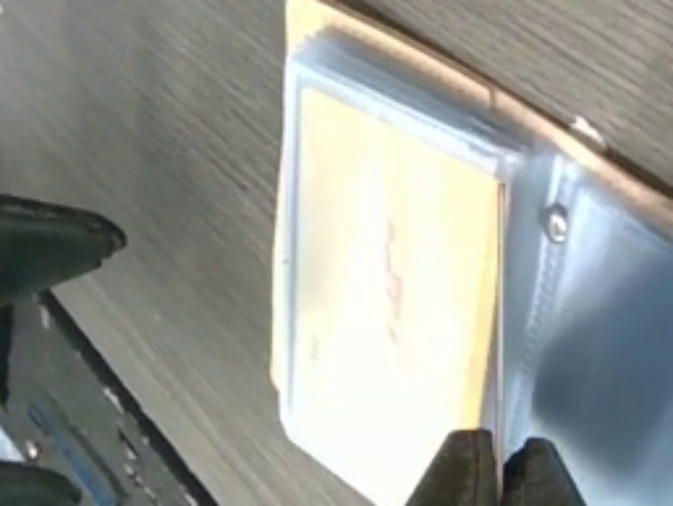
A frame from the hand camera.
What's the camera depth reading for the spot at (58, 51)? Roughly 37.5 centimeters
What's the camera depth reading for the spot at (189, 271)? Roughly 33.8 centimeters
What's the camera depth reading for the spot at (315, 504)? Roughly 30.9 centimeters
What's the camera depth reading for the spot at (30, 263)? Roughly 30.9 centimeters
What's the camera depth reading for the spot at (464, 114)? Roughly 20.5 centimeters
